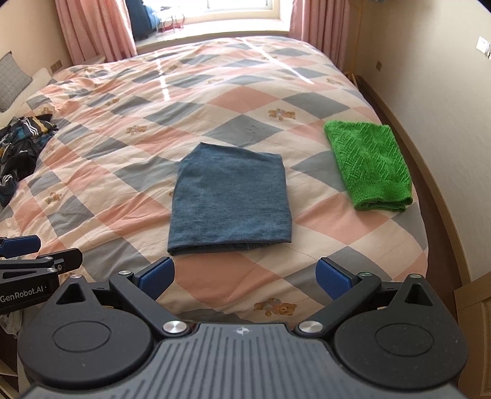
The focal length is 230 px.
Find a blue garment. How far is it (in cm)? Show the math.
Position in the image: (229, 200)
Edges: (172, 200), (286, 192)
Apparent size = sqrt((286 - 172)^2 + (200 - 192)^2) = 114 px
Real size ≈ 24.1 cm
Distance = focal length * real size / apparent size = 230 * 24.1 / 114 = 48.6 cm
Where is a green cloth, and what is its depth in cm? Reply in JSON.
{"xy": [374, 169], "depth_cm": 47.2}
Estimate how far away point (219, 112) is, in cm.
66.4
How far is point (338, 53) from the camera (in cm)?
160.2
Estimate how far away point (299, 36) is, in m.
1.52
